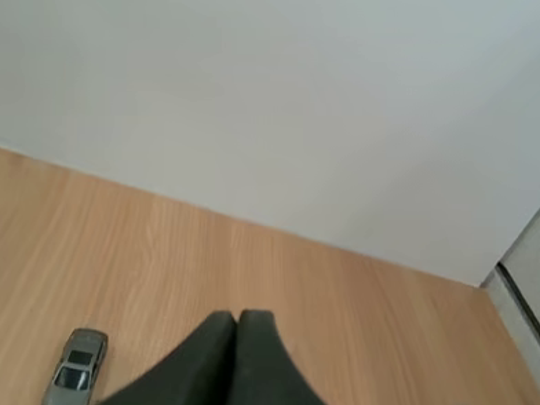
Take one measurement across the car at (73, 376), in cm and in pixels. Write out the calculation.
True size ≈ 2.6 cm
Endpoints: (55, 368), (94, 385)
Size in the image = √((94 - 55)² + (385 - 368)²) = 43 px
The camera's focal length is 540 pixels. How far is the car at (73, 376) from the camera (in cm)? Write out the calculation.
Depth = focal length · true size / size in the image = 540 · 2.6 / 43 = 32.7 cm
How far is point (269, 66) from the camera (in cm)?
48.8
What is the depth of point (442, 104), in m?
0.527
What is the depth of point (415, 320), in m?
0.564
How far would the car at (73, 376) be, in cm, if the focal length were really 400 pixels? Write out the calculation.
Depth = focal length · true size / size in the image = 400 · 2.6 / 43 = 24.2 cm
